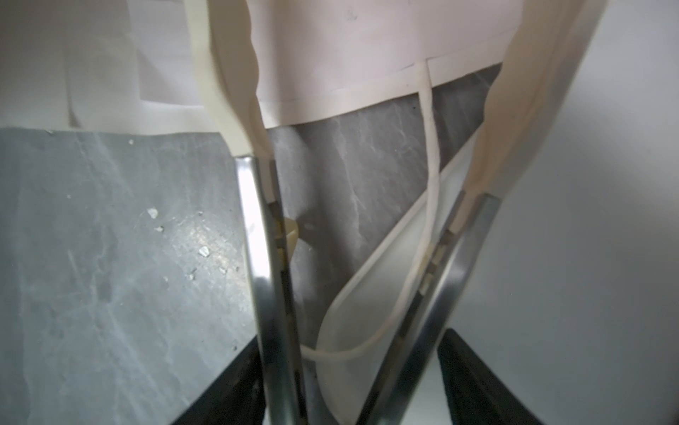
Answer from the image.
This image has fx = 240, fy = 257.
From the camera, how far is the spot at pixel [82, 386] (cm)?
10.6 cm
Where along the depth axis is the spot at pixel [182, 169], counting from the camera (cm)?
10.6 cm
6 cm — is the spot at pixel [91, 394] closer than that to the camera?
no
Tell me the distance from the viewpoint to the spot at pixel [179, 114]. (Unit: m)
0.105 m
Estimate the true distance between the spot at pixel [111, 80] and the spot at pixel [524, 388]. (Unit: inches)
9.0 in
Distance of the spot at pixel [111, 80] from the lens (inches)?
4.1 in
